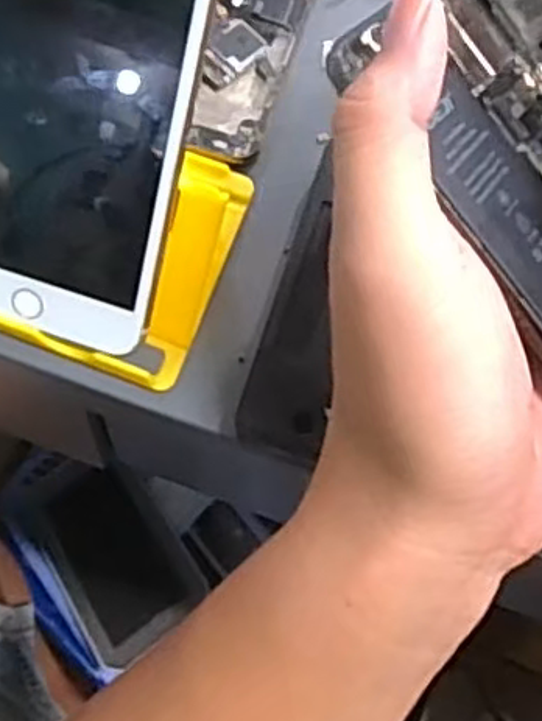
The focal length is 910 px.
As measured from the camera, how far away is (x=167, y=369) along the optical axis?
0.953ft

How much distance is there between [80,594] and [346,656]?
0.531 m

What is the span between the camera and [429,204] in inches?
7.97

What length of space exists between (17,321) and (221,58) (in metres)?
0.124

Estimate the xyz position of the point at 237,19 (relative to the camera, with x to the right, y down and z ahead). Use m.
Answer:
(-0.012, -0.129, 0.330)

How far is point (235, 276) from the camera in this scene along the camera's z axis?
304mm

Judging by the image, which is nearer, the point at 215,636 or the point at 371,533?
the point at 371,533

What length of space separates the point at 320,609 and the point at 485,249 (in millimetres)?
96

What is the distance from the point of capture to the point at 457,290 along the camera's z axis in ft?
0.659

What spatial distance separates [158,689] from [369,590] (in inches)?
2.96

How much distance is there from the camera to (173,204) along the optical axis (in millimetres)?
258

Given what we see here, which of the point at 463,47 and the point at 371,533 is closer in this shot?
the point at 371,533

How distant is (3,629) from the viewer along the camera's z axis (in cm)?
49.5

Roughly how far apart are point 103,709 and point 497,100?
8.18 inches

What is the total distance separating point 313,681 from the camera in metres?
0.235

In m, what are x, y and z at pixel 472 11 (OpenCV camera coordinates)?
(0.060, -0.103, 0.262)

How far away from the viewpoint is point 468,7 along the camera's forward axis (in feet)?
0.855

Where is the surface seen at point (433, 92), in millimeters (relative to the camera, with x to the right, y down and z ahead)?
(37, -61, 204)

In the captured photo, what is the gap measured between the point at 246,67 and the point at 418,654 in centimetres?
20.2

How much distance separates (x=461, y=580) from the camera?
232mm

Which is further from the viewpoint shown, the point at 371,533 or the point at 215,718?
the point at 215,718
